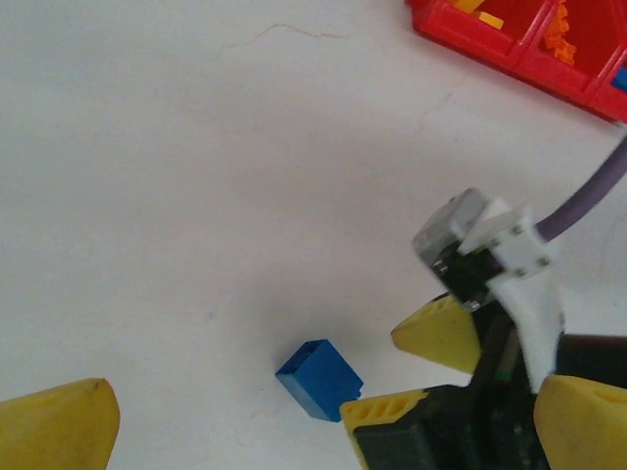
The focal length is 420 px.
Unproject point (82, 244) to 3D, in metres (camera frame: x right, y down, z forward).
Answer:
(-0.134, 0.005, 0.245)

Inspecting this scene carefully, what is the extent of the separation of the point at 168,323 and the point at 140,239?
5.4cm

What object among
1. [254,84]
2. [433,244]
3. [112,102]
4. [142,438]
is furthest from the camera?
[254,84]

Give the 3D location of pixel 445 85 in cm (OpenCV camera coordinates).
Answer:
(13.5, -15.2, 42.8)

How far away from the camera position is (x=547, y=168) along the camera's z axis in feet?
1.528

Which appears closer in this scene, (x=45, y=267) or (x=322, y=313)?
(x=45, y=267)

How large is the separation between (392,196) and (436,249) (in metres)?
0.193

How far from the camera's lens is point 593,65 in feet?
1.569

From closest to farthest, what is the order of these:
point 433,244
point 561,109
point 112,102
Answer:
point 433,244, point 112,102, point 561,109

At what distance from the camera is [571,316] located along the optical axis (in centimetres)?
41.5

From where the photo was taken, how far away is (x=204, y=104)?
0.998ft

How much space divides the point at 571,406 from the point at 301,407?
0.217 meters

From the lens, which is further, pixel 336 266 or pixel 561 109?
pixel 561 109

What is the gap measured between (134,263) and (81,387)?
7.08 inches

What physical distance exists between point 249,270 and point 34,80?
0.578 ft

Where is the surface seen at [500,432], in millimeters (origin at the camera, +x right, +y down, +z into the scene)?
(70, 74, 154)

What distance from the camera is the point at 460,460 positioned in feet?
0.536

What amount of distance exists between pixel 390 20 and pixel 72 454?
0.442 metres

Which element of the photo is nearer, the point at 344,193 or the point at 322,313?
the point at 322,313

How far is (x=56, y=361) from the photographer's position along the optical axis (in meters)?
0.223

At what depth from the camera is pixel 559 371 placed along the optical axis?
0.563 feet

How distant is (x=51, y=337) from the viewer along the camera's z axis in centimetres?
22.5

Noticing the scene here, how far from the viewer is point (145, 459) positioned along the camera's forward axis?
227mm
